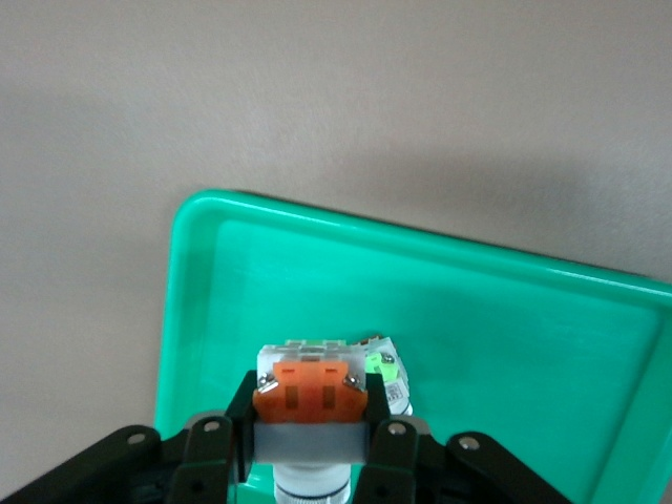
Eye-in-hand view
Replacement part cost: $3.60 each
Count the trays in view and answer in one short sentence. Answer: There is one tray.
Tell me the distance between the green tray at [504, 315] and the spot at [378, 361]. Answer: Around 8.9 cm.
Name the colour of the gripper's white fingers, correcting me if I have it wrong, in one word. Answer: Black
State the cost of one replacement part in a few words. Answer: $3.60 each
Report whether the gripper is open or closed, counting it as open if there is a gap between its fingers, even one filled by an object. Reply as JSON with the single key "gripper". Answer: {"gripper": "open"}
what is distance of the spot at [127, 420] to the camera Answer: Around 31.8 cm.
